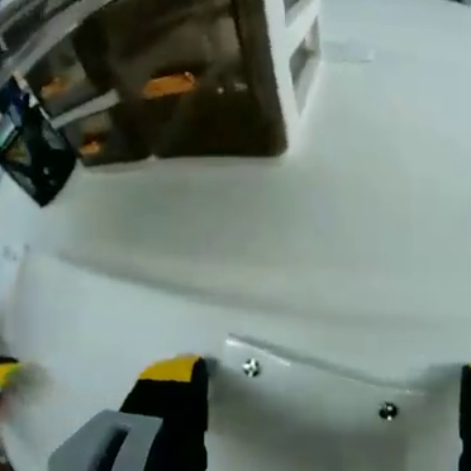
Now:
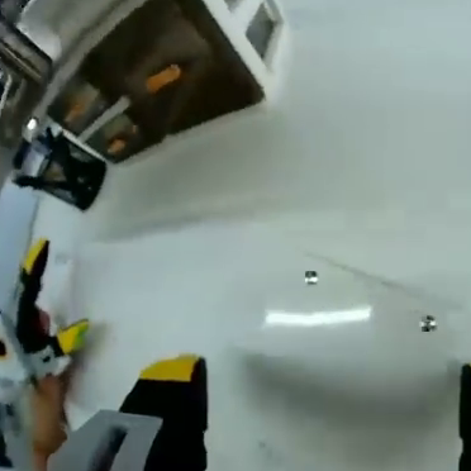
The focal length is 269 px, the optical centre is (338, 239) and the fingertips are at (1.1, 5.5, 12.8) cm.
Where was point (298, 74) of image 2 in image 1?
[328, 125]
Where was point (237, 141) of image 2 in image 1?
[243, 192]
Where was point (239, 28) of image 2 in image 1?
[287, 47]
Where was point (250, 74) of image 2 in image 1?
[279, 108]
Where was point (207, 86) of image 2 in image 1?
[217, 111]
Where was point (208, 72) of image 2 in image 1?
[224, 95]
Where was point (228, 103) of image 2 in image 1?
[241, 139]
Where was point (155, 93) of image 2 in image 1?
[150, 99]
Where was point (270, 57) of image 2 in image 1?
[302, 95]
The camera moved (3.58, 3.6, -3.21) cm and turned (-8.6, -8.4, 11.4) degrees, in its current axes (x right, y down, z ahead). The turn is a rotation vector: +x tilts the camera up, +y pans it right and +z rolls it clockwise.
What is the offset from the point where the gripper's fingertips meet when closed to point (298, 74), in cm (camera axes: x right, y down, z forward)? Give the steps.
Same point in image 1: (328, 125)
Lens distortion: too large to triangulate
Estimated depth: about 20.2 cm
Right of the camera: about -3.6 cm
Down from the camera: about -14.6 cm
From the fingertips = (right, down, depth) - fingertips = (-3.6, -14.6, 20.2) - (1.1, 5.5, 12.8) = (-4.7, -20.1, 7.4) cm
If I closed now, would that point be between the fingertips? no
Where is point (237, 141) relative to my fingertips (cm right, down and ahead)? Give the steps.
Same point in image 1: (243, 192)
Lens distortion: too large to triangulate
Estimated depth: about 19.2 cm
Right of the camera: about -8.0 cm
Down from the camera: about -7.8 cm
From the fingertips = (right, down, depth) - fingertips = (-8.0, -7.8, 19.2) - (1.1, 5.5, 12.8) = (-9.1, -13.3, 6.4) cm
If I closed now, would that point be between the fingertips? no
